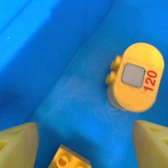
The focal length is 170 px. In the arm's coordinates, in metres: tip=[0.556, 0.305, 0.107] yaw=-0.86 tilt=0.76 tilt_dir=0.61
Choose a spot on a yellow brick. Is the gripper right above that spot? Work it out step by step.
Yellow brick: pixel (70, 162)
Spot straight below the gripper: (78, 125)
Error right in the picture ≈ -0.008 m
Error up in the picture ≈ -0.028 m
Picture right, in the arm's axes = (cos(yaw), sin(yaw)) = (cos(-0.86), sin(-0.86)) = (0.652, -0.758)
Picture up, in the arm's axes = (-sin(yaw), cos(yaw)) = (0.758, 0.652)
Move = error right · picture right + error up · picture up = -0.008 · (0.652, -0.758) + (-0.028) · (0.758, 0.652) = (-0.026, -0.012) m
Goal = tip + move = (0.556, 0.305) + (-0.026, -0.012) = (0.530, 0.293) m
Distance to move = √((-0.026)² + (-0.012)²) = 0.029 m
Lined up (within 0.02 m)? 0.029 ≥ 0.02, so no
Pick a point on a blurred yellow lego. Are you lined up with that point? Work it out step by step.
Blurred yellow lego: pixel (135, 78)
Spot straight below the gripper: (78, 125)
Error right in the picture ≈ 0.047 m
Error up in the picture ≈ 0.038 m
Picture right, in the arm's axes = (cos(yaw), sin(yaw)) = (cos(-0.86), sin(-0.86)) = (0.652, -0.758)
Picture up, in the arm's axes = (-sin(yaw), cos(yaw)) = (0.758, 0.652)
Move = error right · picture right + error up · picture up = 0.047 · (0.652, -0.758) + 0.038 · (0.758, 0.652) = (0.059, -0.011) m
Goal = tip + move = (0.556, 0.305) + (0.059, -0.011) = (0.615, 0.294) m
Distance to move = √(0.059² + (-0.011)²) = 0.060 m
Lined up (within 0.02 m)? 0.060 ≥ 0.02, so no
